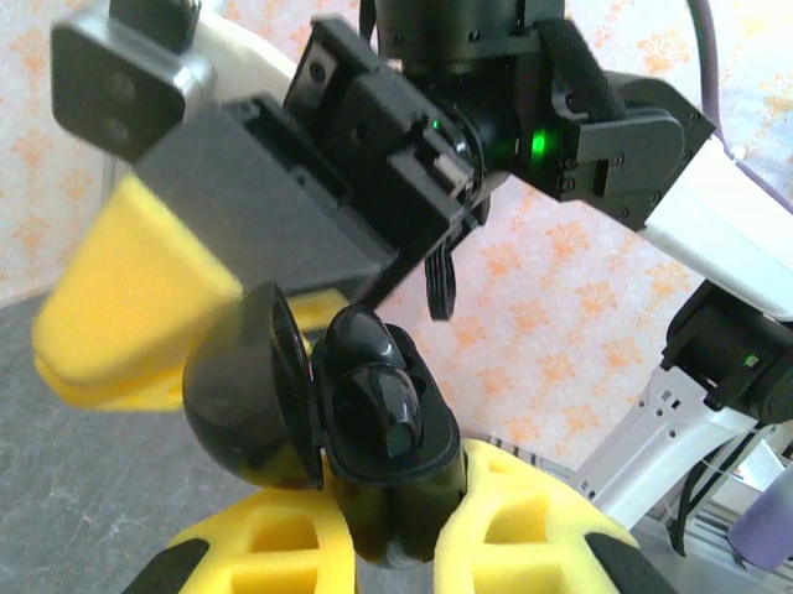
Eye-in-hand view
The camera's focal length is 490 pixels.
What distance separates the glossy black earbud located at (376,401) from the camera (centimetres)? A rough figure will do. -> 7
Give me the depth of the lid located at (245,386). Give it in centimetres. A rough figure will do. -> 6
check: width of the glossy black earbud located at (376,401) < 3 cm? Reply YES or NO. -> YES
